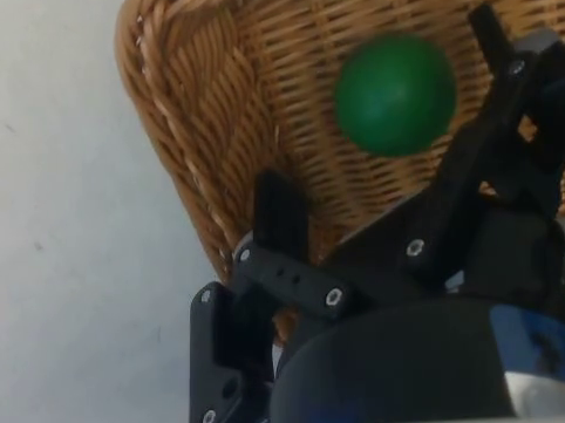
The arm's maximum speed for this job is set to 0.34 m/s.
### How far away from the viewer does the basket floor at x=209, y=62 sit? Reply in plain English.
Maybe 25.0 cm.

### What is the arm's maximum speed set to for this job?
0.34 m/s

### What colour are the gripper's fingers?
The gripper's fingers are black.

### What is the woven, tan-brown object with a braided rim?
It is a wicker basket.

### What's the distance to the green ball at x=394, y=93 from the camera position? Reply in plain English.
It's roughly 23.5 cm from the lens.

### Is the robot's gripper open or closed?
The gripper is open.

